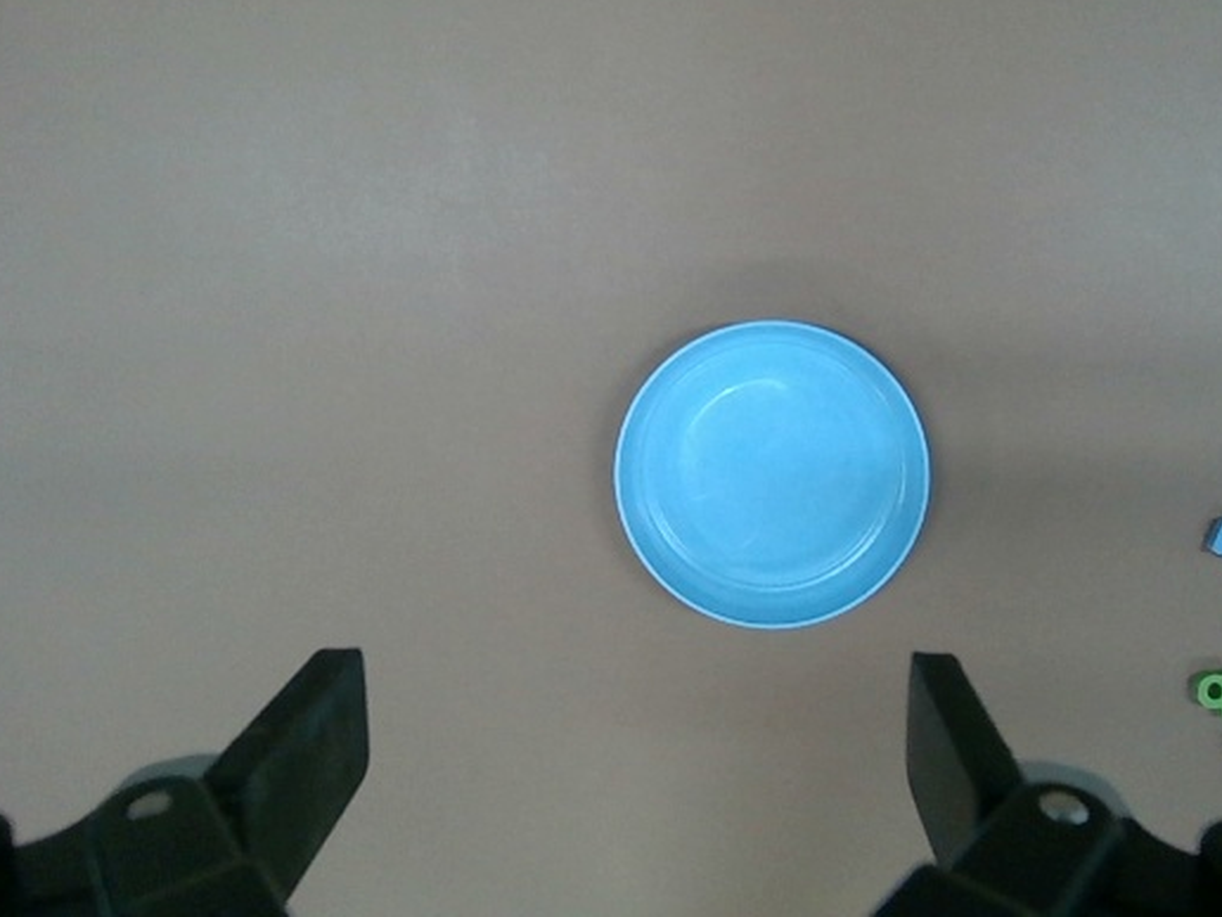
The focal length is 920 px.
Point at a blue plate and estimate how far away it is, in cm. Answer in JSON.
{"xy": [773, 453], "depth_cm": 60.0}
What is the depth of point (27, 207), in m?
0.609
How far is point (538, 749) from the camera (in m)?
0.634
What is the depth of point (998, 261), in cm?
59.1
